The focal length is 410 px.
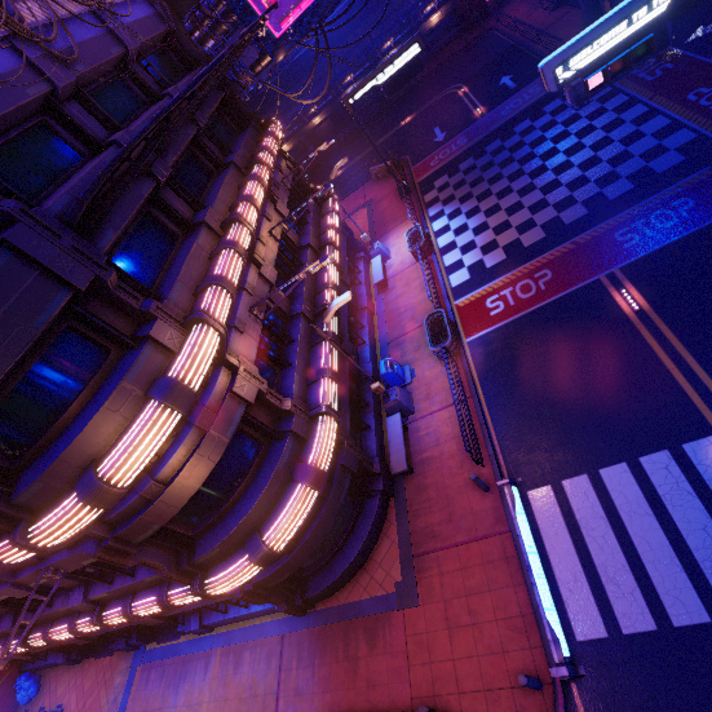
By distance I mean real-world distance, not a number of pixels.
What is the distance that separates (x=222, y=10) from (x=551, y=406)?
2657cm

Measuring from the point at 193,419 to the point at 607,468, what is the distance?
11.2 m

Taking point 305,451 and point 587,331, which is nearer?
point 305,451

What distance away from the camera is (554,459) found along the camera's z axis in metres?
12.6

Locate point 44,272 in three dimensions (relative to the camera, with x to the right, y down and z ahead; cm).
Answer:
(-605, -163, 800)

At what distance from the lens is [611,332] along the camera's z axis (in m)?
13.9

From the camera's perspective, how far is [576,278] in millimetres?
15994

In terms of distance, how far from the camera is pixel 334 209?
22097mm

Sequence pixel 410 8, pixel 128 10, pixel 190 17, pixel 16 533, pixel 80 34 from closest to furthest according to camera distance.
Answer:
pixel 16 533, pixel 80 34, pixel 128 10, pixel 190 17, pixel 410 8

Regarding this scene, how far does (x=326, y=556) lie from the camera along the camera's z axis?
46.6ft

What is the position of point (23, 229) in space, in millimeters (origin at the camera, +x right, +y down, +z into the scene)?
(-6299, -2404, 7803)

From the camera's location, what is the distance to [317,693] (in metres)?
12.8

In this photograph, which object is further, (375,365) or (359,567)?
(375,365)

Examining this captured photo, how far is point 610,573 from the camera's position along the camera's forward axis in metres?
10.3

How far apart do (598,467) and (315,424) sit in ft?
27.0

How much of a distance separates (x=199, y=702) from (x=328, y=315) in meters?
14.9

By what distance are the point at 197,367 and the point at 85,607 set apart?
426 inches

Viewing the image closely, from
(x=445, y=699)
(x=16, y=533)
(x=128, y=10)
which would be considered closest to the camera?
(x=16, y=533)

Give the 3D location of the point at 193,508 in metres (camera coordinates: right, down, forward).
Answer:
(-4.43, 4.15, 11.25)

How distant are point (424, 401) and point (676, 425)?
8142mm

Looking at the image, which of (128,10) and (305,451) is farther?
(128,10)

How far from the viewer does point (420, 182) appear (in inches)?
1129

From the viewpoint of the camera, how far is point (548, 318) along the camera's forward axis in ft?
51.6
